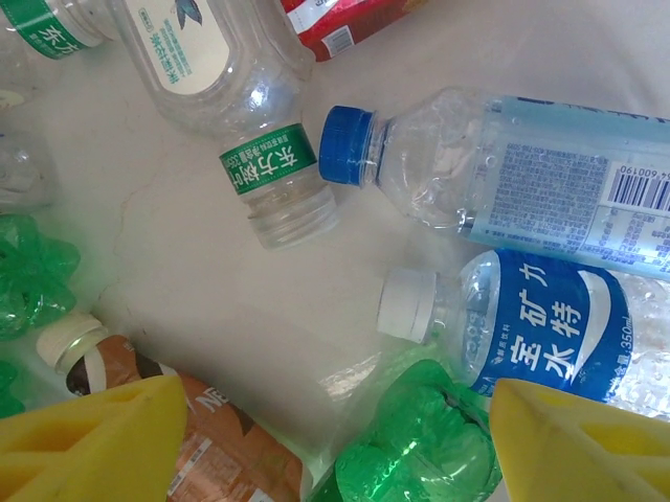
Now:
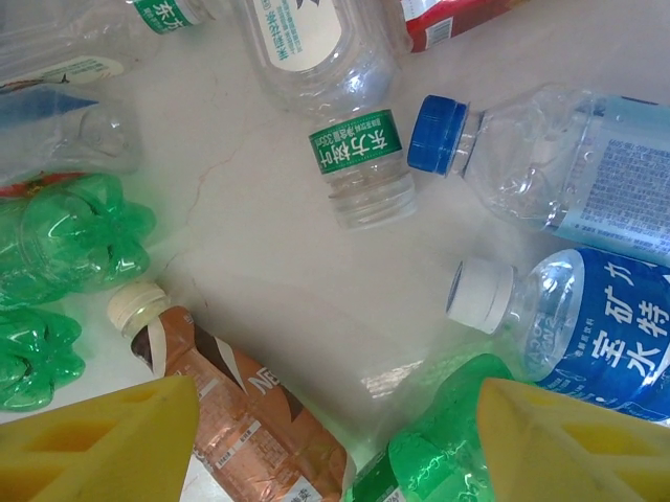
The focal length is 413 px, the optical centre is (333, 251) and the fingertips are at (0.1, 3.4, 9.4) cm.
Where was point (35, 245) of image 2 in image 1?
out of view
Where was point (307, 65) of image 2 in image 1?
[199, 87]
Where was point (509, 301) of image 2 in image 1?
[432, 311]
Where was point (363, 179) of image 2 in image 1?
[280, 196]
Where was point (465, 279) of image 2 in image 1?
[388, 293]
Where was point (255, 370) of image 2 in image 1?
[202, 390]
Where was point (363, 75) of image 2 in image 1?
[261, 93]
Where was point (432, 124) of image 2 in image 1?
[338, 137]
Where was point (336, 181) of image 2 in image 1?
[252, 202]
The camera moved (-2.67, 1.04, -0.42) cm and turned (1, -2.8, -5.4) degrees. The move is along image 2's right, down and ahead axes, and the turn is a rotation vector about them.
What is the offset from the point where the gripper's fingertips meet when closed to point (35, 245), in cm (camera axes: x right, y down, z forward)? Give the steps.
Match in image 1: out of view, so can't triangulate
Depth by eye: about 20.7 cm
Right of the camera: about -15.1 cm
Down from the camera: about -0.3 cm
From the fingertips = (right, down, depth) - fingertips = (-15.1, -0.3, 20.7) - (0.1, 3.4, 9.4) = (-15.2, -3.7, 11.3) cm
Would closing now pinch that exact spot? no
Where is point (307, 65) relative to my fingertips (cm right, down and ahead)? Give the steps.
Match in image 1: (199, 87)
Lens distortion: small
Without the rotation = (199, 87) rotated by (-1, 2.8, 5.4) degrees = (237, 87)
Parallax in x = 237 - 307 = -70 px
Pixels from centre = 237 - 333 = -96 px
Depth = (focal length * move right - pixels from centre * move ahead) / parallax = (413 * (-2.67) - (-96) * (-0.42)) / (-70) = (-1102.71 - 40.32) / (-70) = -1143.03 / (-70) = 16.3 cm
Right of the camera = (x - centre x) * depth / focal length = (307 - 333) * 16.3 / 413 = -1.0 cm
Down from the camera = (y - centre y) * depth / focal length = (65 - 251) * 16.3 / 413 = -7.3 cm
From the fingertips = (right, down, depth) - fingertips = (-1.0, -7.3, 16.3) - (0.1, 3.4, 9.4) = (-1.1, -10.7, 6.9) cm
Would closing now pinch that exact spot? no
